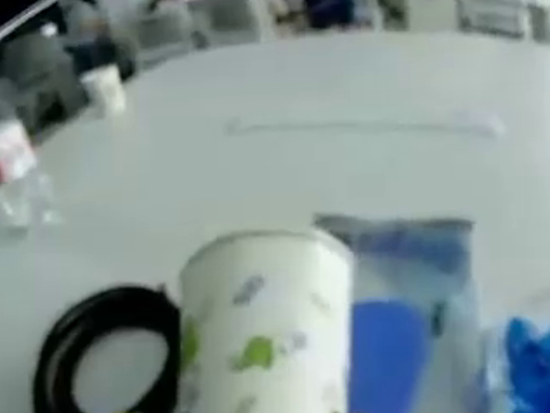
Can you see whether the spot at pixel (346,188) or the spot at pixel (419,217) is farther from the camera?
The spot at pixel (346,188).
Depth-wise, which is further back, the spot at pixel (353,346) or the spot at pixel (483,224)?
The spot at pixel (483,224).
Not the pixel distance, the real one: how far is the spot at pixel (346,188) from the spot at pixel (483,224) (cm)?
10.8 centimeters.
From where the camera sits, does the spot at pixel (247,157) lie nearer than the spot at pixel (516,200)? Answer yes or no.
No.
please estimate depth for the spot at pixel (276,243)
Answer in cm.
12.0 centimeters.
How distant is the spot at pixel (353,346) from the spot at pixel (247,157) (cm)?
23.6 centimeters.
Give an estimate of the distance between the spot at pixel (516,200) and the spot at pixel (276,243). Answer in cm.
22.0 centimeters.
